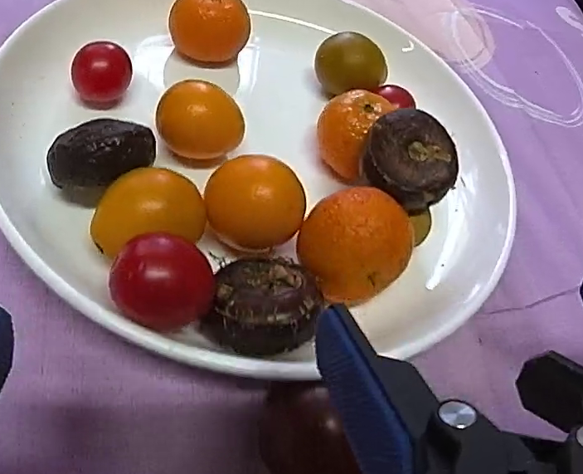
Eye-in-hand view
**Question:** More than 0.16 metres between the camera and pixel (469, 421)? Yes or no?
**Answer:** No

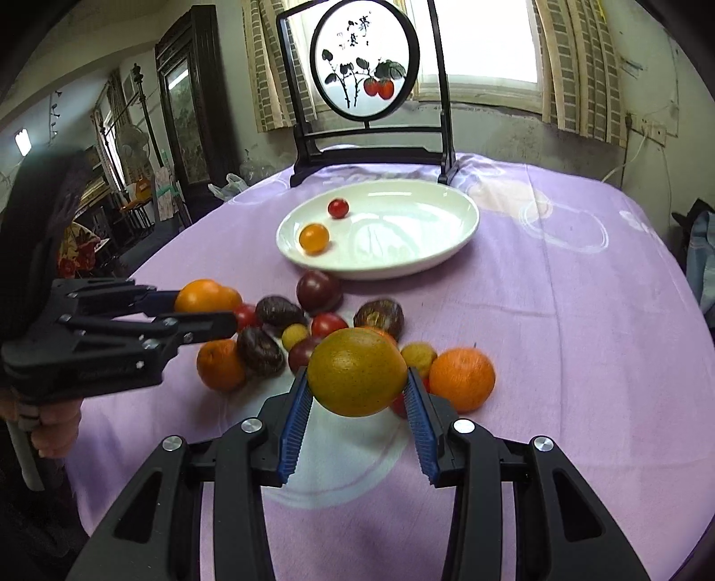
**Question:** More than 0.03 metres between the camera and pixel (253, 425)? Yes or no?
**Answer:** Yes

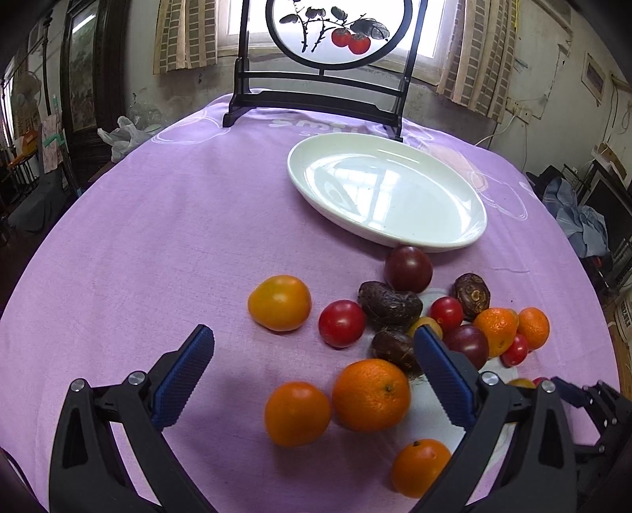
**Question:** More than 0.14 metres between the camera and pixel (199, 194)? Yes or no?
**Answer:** Yes

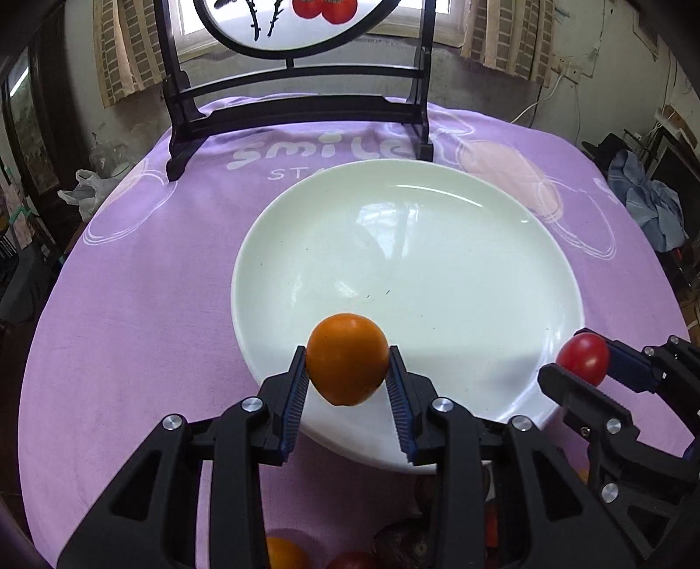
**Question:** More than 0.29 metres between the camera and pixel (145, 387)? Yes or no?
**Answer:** No

